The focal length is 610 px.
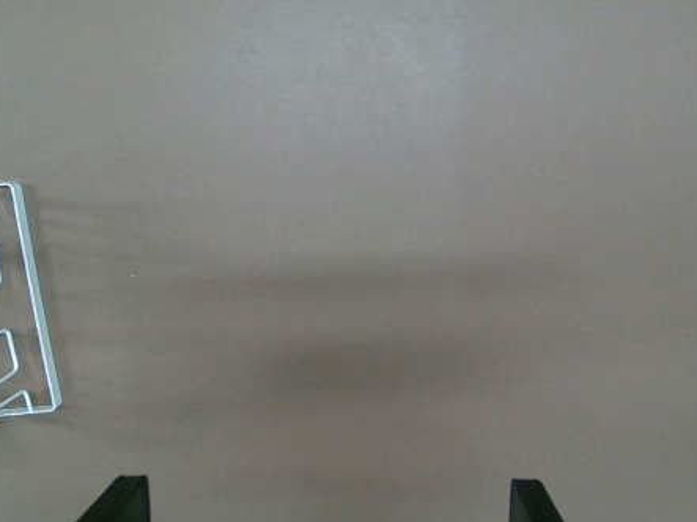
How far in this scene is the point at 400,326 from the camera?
0.607 m

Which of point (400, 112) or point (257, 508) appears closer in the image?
point (400, 112)

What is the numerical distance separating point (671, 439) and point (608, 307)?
0.532ft

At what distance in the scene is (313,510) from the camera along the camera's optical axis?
64.8cm

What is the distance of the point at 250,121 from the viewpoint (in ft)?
1.873

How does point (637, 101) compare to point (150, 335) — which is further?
point (150, 335)

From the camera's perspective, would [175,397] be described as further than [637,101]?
Yes

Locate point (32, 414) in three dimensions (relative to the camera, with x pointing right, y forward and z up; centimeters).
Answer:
(-32.5, 63.6, -15.8)

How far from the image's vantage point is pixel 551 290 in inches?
23.40

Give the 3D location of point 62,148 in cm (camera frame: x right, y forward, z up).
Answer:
(-26.9, 58.0, 10.6)

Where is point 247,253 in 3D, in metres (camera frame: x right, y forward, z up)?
(-0.097, 0.596, 0.007)

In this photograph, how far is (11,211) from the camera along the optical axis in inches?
23.36

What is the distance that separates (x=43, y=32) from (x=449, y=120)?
1.244ft

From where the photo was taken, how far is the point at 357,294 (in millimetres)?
601

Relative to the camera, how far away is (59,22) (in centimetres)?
55.8

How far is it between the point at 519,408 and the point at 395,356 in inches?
5.52

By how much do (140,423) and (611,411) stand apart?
1.589 ft

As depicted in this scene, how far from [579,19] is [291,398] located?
0.456 meters

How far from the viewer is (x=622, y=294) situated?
1.945ft

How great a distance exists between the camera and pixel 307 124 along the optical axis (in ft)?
1.871

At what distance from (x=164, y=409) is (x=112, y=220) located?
19.8 cm
